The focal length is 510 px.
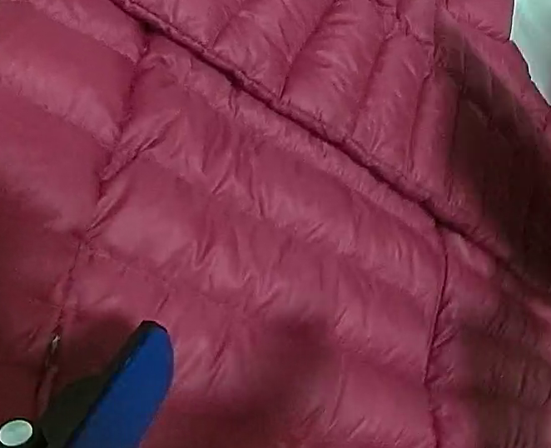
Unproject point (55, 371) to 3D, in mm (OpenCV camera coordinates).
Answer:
(-60, 39, 123)

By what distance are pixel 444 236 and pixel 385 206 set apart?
5.3cm

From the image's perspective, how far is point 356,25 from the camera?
24.2 centimetres

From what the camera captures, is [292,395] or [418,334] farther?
[418,334]

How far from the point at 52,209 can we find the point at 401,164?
16.2 cm

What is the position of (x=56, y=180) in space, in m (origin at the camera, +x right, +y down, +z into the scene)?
(-0.061, -0.011, 0.133)

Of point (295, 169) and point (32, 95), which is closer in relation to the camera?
point (32, 95)

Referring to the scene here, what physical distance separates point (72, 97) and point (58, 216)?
3.6 centimetres

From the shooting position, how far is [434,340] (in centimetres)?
22.8

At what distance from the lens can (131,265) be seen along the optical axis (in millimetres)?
143

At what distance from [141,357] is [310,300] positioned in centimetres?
8.7

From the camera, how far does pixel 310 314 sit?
0.589ft

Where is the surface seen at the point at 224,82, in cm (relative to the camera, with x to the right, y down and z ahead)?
(-2.0, -5.1, 18.1)

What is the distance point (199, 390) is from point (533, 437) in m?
0.238

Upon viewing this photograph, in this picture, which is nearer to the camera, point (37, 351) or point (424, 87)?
point (37, 351)

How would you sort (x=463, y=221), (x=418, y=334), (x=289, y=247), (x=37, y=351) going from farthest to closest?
(x=463, y=221)
(x=418, y=334)
(x=289, y=247)
(x=37, y=351)

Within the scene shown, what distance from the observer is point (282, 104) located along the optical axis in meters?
0.196

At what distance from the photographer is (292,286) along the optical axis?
0.582 ft

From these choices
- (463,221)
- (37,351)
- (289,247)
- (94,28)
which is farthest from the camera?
(463,221)

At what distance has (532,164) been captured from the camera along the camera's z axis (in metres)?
0.331

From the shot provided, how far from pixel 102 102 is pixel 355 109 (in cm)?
11.9

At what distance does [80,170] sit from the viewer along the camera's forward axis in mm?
139

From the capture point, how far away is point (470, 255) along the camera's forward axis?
0.269 m
